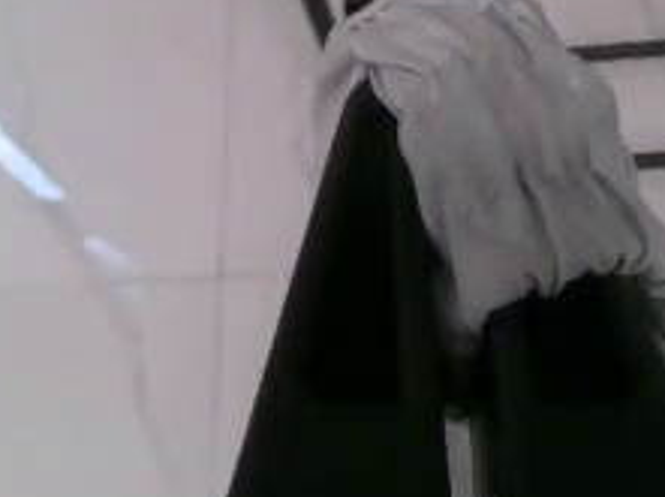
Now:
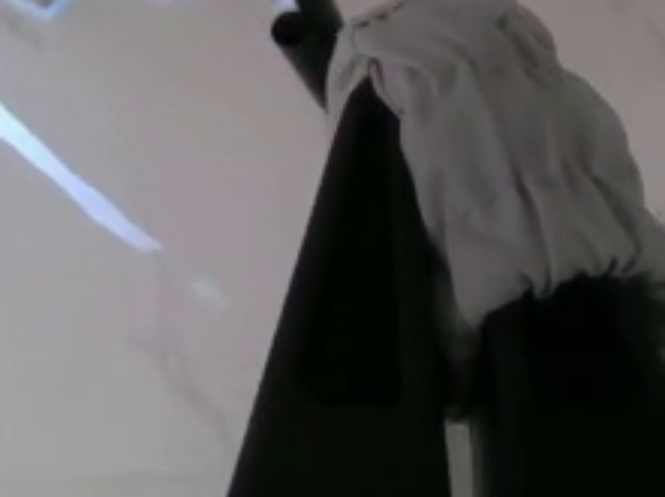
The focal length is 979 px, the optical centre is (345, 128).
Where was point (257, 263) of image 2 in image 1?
[130, 82]
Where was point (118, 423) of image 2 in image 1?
out of view
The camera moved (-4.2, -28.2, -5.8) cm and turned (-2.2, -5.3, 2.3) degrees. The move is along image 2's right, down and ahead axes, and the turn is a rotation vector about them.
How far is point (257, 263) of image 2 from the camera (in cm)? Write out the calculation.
Same point in image 1: (130, 82)
Lens distortion: small
With the camera's turn undone = (130, 82) rotated by (2.2, 5.3, -2.3) degrees = (221, 52)
Parallax in y = 52 - 263 = -211 px
Pixels from centre = 52 - 128 = -76 px
Depth = (focal length * move down - pixels from centre * move ahead) / parallax = (979 * (-28.2) - (-76) * (-5.8)) / (-211) = (-27607.8 - 440.8) / (-211) = -28048.6 / (-211) = 132.9 cm
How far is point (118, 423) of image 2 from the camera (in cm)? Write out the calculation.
Same point in image 1: out of view, so can't triangulate
Depth by eye ~ 128.8 cm
